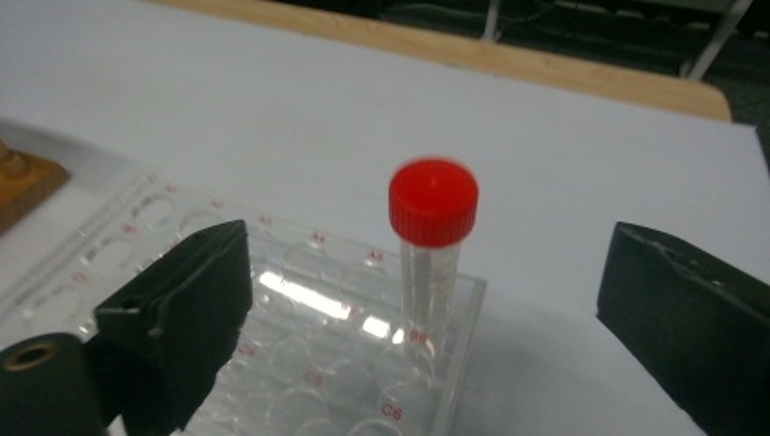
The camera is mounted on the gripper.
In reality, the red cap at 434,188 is 19 mm wide.
